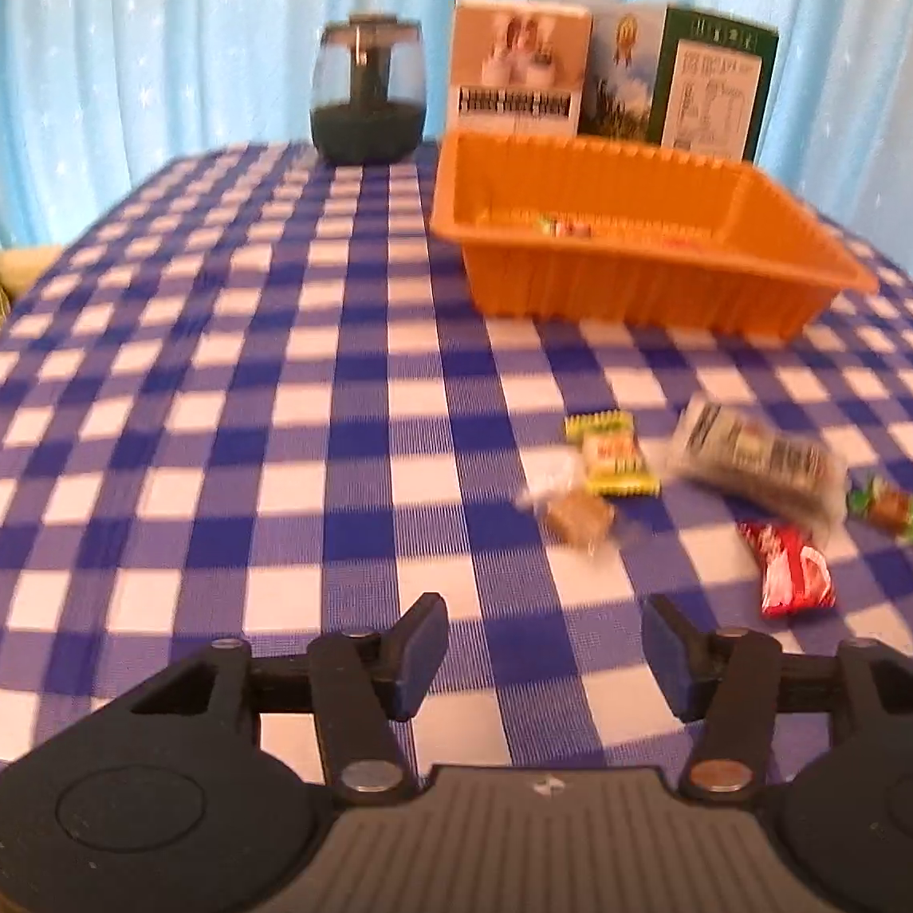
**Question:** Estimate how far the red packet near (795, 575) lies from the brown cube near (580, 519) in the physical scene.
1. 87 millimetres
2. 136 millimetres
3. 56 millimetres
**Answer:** 1

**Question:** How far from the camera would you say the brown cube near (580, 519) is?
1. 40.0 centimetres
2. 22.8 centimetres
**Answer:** 2

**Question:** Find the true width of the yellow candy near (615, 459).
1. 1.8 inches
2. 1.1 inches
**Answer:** 2

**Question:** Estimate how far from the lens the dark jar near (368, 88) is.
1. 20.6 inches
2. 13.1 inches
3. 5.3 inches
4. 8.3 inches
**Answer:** 1

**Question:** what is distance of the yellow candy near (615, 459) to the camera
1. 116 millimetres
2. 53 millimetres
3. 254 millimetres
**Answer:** 3

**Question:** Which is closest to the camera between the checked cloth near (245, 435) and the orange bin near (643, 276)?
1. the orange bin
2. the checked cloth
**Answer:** 2

